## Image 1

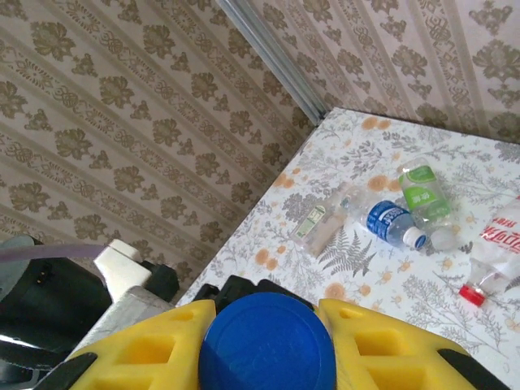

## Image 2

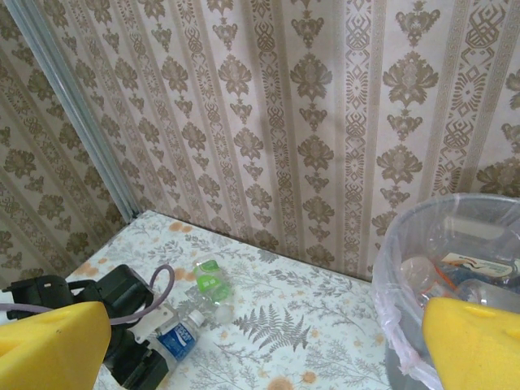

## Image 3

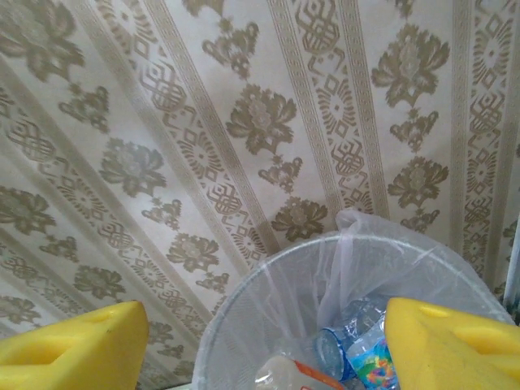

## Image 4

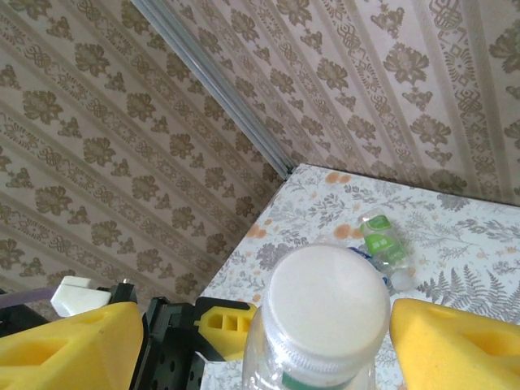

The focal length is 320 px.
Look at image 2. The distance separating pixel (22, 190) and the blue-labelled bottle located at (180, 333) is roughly 0.532 m.
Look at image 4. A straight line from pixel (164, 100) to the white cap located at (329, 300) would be 0.776 m long.
